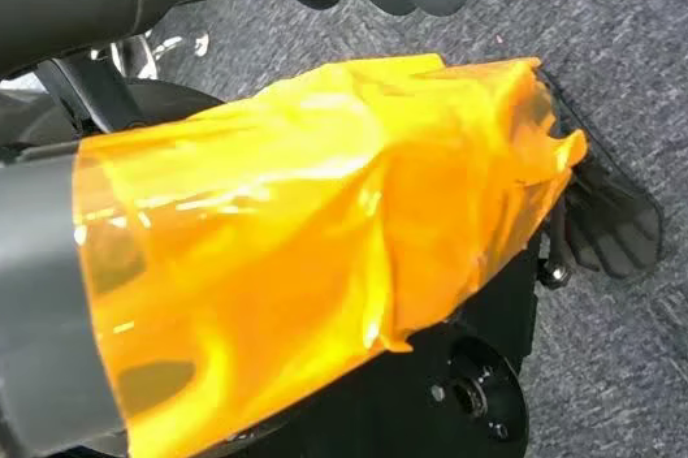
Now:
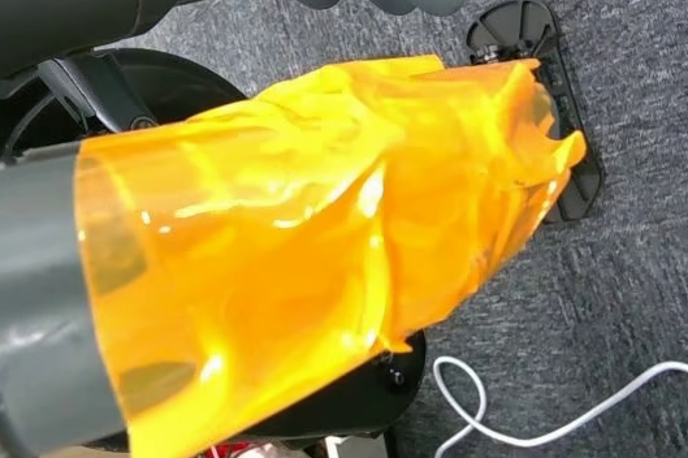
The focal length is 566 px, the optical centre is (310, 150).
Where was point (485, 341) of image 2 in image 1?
[611, 442]
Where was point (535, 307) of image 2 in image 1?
[650, 381]
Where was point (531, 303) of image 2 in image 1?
[644, 378]
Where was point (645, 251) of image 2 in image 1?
out of view
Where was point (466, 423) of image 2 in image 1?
out of view
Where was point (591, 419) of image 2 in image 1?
out of view
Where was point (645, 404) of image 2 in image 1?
out of view
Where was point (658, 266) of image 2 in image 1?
out of view
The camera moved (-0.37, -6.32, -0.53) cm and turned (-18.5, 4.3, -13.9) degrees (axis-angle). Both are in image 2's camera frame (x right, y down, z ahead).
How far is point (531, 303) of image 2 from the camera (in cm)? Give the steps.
Same point in image 1: (644, 378)
Lens distortion: small
Corrected for the turn = (644, 378) rotated by (18.5, -4.3, 13.9) degrees = (528, 240)
Shift in y = 240 − 303 = -63 px
Pixels from centre = 240 − 150 = 90 px
Depth = (focal length × move down − pixels from centre × move ahead) ÷ shift = (566 × (-6.32) − 90 × (-0.53)) ÷ (-63) = (-3577.12 − (-47.7)) ÷ (-63) = -3529.42 ÷ (-63) = 56.0 cm
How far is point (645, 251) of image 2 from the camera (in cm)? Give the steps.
Same point in image 1: out of view, so can't triangulate
Depth ≈ 49.1 cm
